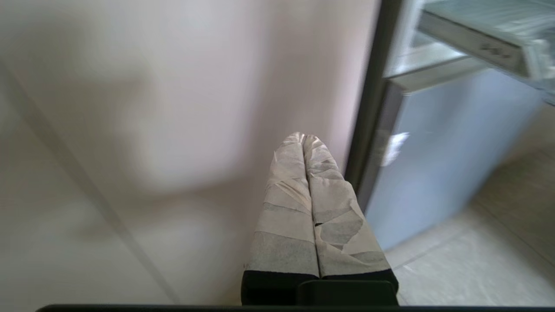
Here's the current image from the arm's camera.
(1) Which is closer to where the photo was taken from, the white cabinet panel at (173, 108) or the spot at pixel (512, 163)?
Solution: the white cabinet panel at (173, 108)
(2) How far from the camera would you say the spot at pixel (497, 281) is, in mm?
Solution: approximately 1042 millimeters
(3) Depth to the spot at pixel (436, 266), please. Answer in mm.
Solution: approximately 1084 millimeters
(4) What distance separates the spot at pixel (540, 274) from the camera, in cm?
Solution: approximately 105.7 centimeters
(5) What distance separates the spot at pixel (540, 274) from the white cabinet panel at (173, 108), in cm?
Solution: approximately 138.3 centimeters
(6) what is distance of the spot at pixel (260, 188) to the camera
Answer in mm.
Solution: approximately 627 millimeters
